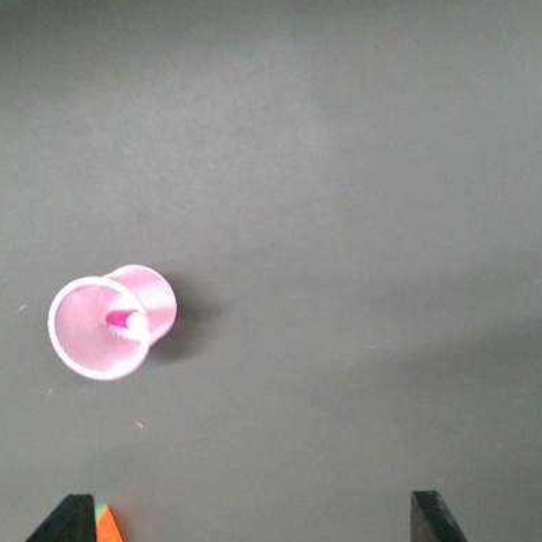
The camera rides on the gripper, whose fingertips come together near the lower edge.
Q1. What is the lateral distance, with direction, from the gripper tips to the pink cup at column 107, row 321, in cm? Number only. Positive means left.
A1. 17.1

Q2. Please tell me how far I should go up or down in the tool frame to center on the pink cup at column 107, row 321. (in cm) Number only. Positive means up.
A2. 3.2

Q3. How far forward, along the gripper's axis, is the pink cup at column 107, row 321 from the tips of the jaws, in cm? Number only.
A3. 37.4

